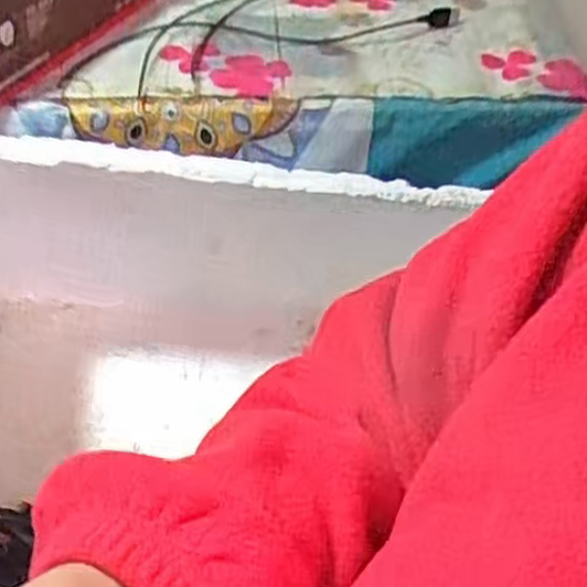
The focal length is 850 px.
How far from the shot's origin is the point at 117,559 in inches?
10.25

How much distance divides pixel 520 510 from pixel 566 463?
0.76 inches

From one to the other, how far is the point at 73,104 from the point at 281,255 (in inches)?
8.09

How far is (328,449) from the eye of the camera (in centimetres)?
34.3

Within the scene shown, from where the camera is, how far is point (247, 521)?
0.278 metres

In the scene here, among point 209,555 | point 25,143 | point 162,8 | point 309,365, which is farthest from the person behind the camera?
point 162,8

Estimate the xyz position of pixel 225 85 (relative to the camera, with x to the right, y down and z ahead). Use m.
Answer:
(-0.058, -0.168, 0.747)

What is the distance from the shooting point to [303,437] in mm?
349

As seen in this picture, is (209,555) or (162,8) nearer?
(209,555)

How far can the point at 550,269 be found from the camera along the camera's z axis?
10.77 inches

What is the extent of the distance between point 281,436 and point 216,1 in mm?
584

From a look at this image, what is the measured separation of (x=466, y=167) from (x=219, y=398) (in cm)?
30.5

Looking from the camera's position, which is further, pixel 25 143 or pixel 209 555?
pixel 25 143

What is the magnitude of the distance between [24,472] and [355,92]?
1.421 feet

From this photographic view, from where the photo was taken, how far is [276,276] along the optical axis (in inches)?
29.53

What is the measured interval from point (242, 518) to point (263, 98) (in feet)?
1.681

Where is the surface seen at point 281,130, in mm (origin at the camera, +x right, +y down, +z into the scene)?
(-11, -131, 740)

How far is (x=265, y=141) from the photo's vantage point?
74.7 cm

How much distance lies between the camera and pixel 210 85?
0.740 meters

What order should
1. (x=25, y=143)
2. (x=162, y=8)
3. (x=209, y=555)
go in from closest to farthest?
(x=209, y=555)
(x=25, y=143)
(x=162, y=8)

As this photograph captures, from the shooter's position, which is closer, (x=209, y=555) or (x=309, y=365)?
(x=209, y=555)

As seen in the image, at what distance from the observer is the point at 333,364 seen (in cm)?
37.9

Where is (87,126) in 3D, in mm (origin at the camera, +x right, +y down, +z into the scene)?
(-166, -130, 709)
